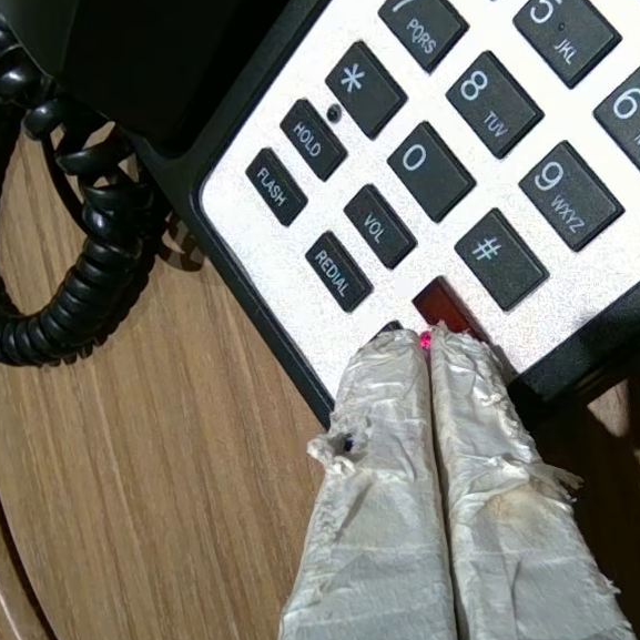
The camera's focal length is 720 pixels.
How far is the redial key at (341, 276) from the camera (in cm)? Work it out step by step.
Real span ≈ 1.5 cm
Opposite edges: (316, 242), (360, 301)
Span in pixels = √((360 - 316)² + (301 - 242)²) = 74 px
Depth = focal length × real span / span in pixels = 720 × 1.5 / 74 = 14.6 cm
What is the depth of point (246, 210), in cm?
15.0
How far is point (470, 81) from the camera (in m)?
0.118
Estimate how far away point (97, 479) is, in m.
0.222
